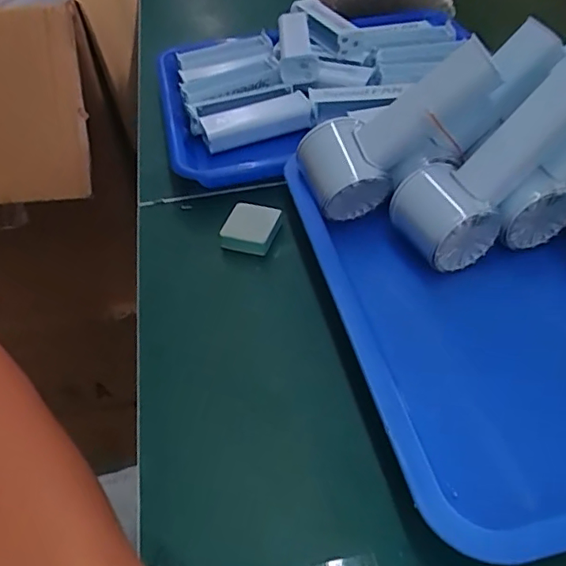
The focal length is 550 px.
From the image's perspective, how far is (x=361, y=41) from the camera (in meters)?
0.554

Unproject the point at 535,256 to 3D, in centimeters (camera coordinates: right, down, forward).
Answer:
(18.5, -1.9, 40.2)

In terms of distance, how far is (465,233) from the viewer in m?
0.358

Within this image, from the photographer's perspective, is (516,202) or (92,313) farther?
(92,313)

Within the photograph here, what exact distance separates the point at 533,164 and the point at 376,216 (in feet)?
0.375

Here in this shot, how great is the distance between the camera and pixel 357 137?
1.289ft

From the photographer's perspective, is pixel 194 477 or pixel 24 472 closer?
pixel 24 472

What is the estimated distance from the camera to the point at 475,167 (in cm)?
36.6

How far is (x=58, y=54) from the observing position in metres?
0.488

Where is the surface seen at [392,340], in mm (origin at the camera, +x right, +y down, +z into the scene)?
(89, 46, 444)

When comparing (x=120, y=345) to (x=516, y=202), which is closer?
(x=516, y=202)

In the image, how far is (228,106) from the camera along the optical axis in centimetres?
52.8

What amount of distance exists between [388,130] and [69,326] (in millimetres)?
604

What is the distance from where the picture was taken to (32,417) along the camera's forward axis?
0.275 meters

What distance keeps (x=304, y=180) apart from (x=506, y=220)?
147mm

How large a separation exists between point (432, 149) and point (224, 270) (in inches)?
6.87

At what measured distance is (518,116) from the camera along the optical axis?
0.358 metres

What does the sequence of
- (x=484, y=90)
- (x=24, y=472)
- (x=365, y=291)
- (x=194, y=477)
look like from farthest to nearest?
(x=365, y=291) > (x=484, y=90) > (x=194, y=477) > (x=24, y=472)

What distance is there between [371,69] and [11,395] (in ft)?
1.483

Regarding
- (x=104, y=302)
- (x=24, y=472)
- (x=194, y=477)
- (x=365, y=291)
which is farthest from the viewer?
(x=104, y=302)

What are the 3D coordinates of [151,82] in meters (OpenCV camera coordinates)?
(-0.141, -0.215, 0.589)

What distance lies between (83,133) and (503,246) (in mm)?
378

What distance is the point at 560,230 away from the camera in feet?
1.288
